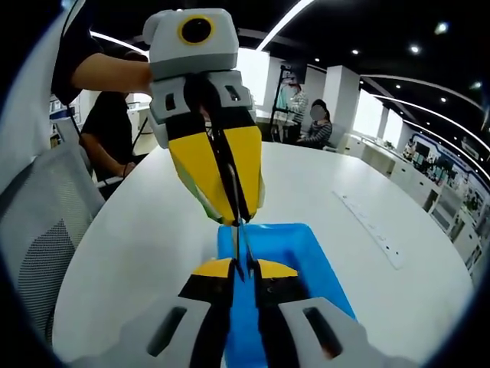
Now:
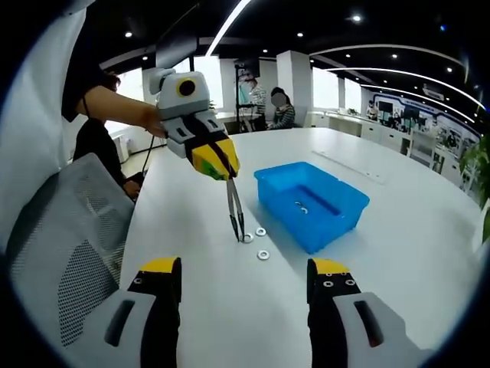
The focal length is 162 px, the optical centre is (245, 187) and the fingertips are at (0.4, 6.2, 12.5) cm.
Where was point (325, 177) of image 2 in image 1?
[319, 256]
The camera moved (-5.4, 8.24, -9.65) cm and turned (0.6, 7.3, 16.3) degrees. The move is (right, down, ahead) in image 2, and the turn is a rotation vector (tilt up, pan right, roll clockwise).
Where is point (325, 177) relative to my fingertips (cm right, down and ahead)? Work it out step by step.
Match in image 1: (319, 256)
Lens distortion: too large to triangulate
Depth by eye ≈ 26.7 cm
Right of the camera ≈ 14.4 cm
Down from the camera ≈ -1.8 cm
Offset = (right, down, depth) - fingertips = (14.4, -1.8, 26.7) - (0.4, 6.2, 12.5) = (14.0, -8.0, 14.2) cm
Between the fingers? no
